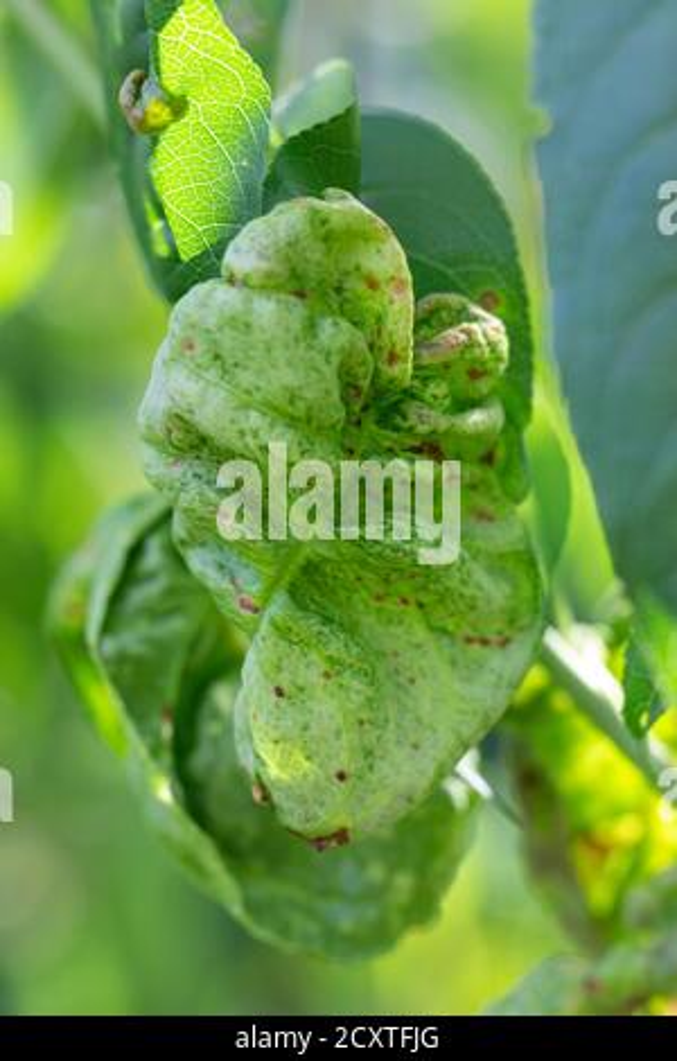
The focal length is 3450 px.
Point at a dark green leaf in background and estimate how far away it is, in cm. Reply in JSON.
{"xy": [197, 764], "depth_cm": 46.0}
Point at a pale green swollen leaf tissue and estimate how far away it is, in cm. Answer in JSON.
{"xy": [362, 603], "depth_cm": 39.6}
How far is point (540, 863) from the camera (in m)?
0.481
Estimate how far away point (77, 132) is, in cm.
60.5
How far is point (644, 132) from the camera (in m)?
0.376
